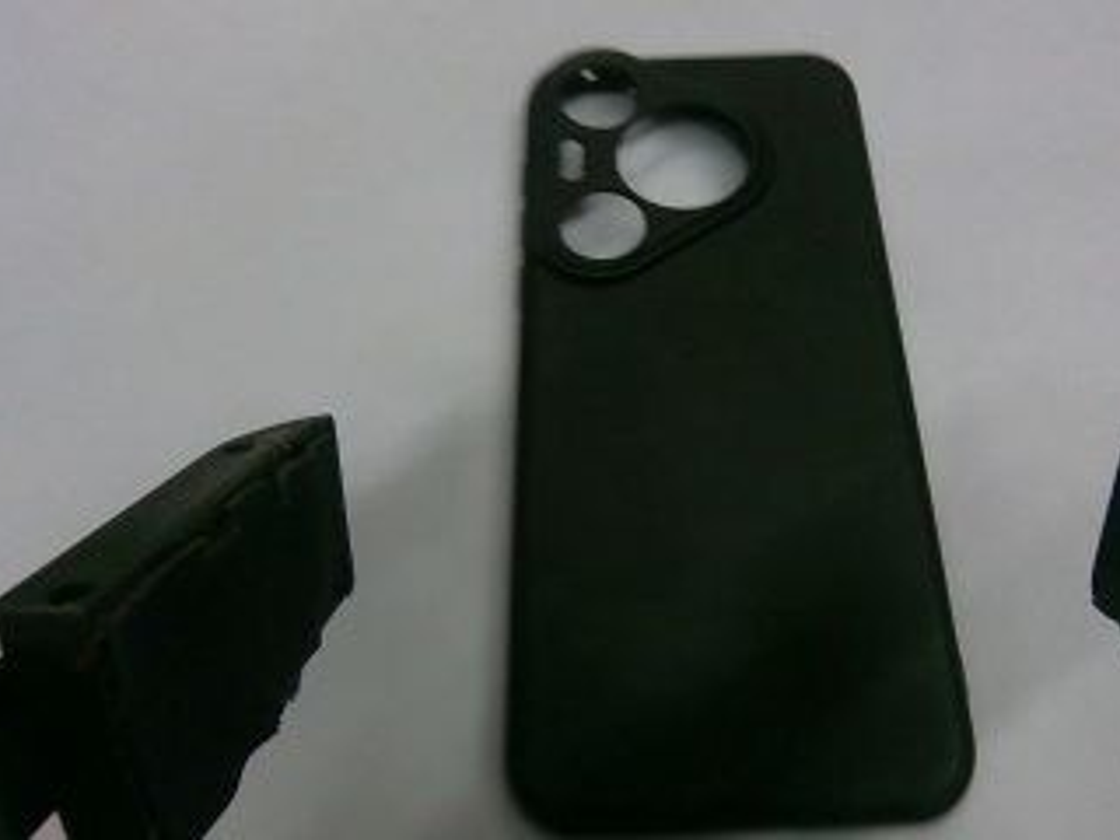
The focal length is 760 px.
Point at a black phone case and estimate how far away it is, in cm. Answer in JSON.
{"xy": [733, 435], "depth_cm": 14.1}
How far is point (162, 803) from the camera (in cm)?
6.1
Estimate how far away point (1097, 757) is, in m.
0.130
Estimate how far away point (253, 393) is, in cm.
15.7
